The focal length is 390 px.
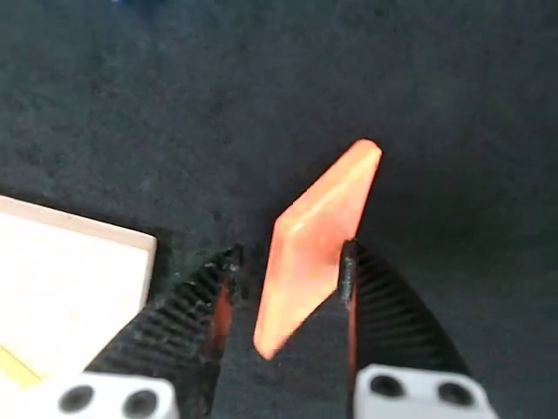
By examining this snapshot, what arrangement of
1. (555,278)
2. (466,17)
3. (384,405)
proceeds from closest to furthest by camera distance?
(384,405)
(466,17)
(555,278)

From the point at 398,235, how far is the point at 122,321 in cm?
10.3

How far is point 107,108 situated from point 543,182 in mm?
129

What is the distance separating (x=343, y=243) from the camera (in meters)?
0.124

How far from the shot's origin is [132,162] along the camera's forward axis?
12.0cm

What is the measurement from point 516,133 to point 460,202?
24 millimetres

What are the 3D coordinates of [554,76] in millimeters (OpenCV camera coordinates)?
(74, -33, 104)

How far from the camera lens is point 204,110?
0.112 m

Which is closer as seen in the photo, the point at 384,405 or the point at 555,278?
the point at 384,405

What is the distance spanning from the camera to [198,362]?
0.084m

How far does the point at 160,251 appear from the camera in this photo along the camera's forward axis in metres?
0.134

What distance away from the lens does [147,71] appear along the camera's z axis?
0.107m

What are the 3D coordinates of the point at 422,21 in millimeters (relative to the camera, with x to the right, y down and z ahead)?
(37, -45, 100)

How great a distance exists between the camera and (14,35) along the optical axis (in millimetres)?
104

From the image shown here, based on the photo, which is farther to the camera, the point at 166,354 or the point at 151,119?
the point at 151,119

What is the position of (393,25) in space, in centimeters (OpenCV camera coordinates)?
(3.0, -4.5, 10.0)

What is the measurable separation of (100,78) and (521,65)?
4.41 inches

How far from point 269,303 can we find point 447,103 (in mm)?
78

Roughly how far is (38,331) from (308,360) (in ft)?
0.341

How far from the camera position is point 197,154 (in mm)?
118

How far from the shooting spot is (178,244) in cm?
13.3

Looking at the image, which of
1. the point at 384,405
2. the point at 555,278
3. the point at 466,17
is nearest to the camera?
the point at 384,405

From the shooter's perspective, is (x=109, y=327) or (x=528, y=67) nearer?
(x=528, y=67)
